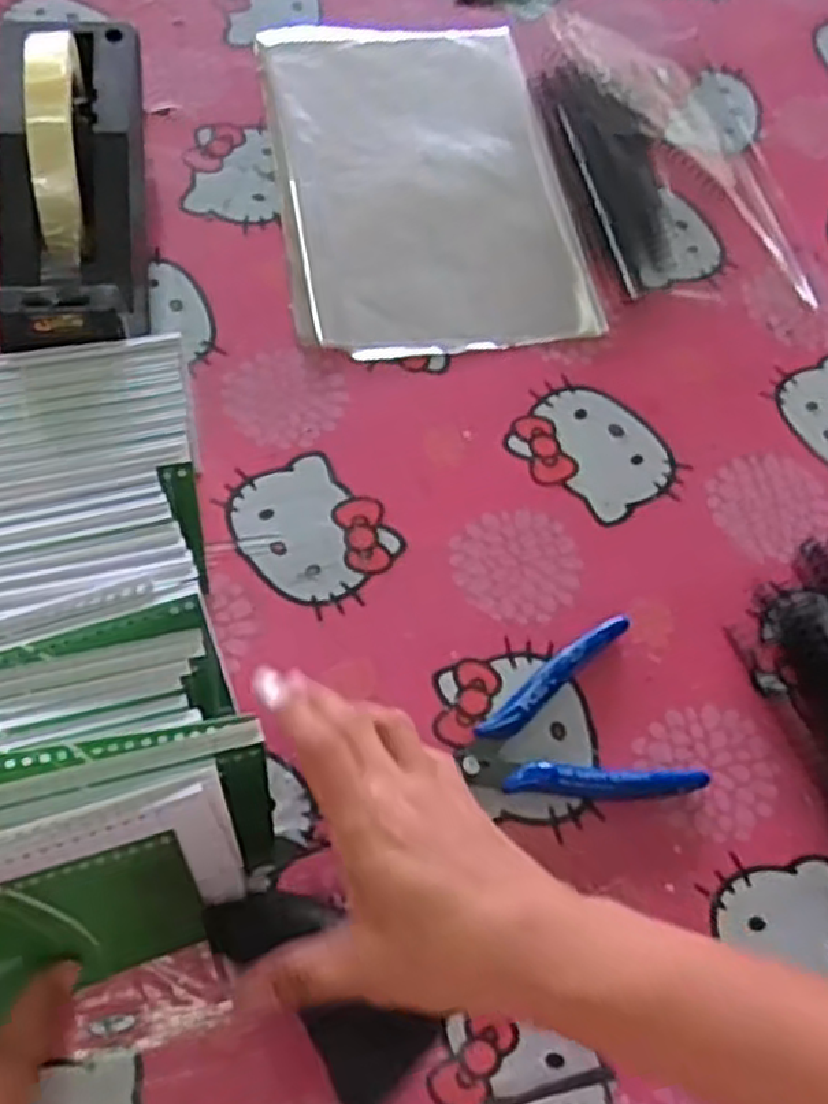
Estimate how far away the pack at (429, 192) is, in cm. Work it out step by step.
Edges: (257, 37), (606, 331)
Real span: about 28.5 cm
Span in pixels = sqrt((606 - 257)^2 + (331 - 37)^2) = 456 px
Focal length: about 980 px
Distance = focal length * real span / span in pixels = 980 * 28.5 / 456 = 61.2 cm
